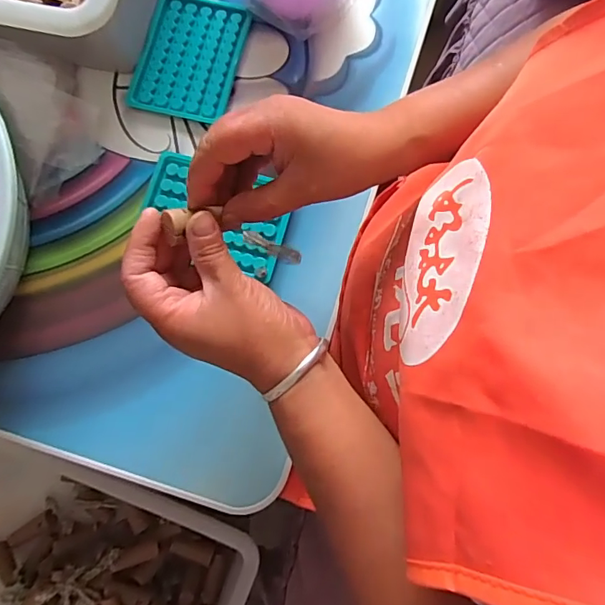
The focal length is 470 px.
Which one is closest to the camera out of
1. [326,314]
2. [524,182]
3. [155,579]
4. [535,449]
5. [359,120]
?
[535,449]

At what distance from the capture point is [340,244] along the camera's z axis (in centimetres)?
43.7

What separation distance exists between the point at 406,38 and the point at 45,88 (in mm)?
344

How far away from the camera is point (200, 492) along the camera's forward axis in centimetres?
43.7

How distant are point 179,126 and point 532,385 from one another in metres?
0.41

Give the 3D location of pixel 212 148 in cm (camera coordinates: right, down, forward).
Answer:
(-5.2, -9.2, 27.2)

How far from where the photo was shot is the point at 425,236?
256 mm

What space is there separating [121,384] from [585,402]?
38.8cm

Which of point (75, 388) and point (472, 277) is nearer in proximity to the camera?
point (472, 277)

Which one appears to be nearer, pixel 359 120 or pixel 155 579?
pixel 359 120

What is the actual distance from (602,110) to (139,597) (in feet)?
2.07

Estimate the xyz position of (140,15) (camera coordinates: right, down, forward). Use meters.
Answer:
(-0.159, -0.285, 0.449)

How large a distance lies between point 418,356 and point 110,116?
0.39 metres

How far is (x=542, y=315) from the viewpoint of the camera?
177mm

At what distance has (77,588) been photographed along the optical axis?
583 millimetres

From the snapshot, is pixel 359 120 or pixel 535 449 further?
pixel 359 120

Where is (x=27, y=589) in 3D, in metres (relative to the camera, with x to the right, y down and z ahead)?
(-0.297, 0.307, 0.605)

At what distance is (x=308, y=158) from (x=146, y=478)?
0.31 meters

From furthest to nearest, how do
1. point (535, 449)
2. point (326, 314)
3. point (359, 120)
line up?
1. point (326, 314)
2. point (359, 120)
3. point (535, 449)

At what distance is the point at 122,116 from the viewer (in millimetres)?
458

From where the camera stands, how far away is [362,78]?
17.49 inches

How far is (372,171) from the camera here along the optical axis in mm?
296

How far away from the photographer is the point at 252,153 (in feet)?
0.92
